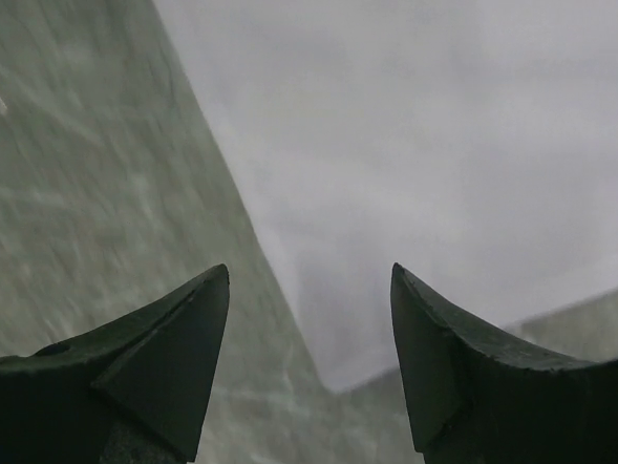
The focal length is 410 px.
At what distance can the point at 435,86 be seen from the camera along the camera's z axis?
7.55 inches

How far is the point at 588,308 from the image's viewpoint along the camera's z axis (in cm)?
21.6

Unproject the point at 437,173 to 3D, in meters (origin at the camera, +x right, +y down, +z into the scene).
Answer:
(0.064, -0.029, 0.203)

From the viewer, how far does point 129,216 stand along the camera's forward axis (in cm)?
22.1

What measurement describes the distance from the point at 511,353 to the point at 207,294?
0.273ft

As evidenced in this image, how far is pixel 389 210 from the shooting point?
0.209 metres

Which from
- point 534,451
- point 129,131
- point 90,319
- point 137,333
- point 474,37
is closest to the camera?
point 534,451

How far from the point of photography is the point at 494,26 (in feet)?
0.600

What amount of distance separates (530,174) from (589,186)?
30 mm

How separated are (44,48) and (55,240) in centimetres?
9.8

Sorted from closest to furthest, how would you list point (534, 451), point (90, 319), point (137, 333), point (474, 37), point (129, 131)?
point (534, 451)
point (137, 333)
point (474, 37)
point (129, 131)
point (90, 319)

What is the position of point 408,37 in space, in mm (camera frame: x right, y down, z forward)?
(46, -90, 187)

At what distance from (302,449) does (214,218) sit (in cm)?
15.2

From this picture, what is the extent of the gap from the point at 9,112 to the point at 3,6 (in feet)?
0.161

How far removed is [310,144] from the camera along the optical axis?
20.4 centimetres

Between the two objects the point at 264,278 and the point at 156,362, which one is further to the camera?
the point at 264,278

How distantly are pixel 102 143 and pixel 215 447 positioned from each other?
0.626 feet

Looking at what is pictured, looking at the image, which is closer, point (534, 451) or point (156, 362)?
point (534, 451)

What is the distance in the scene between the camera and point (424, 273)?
0.712 feet

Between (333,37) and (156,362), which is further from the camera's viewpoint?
(333,37)

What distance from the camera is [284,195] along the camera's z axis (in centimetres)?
21.2

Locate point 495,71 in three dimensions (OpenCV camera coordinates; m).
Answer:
(0.087, -0.075, 0.188)

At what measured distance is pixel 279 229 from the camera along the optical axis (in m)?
0.217
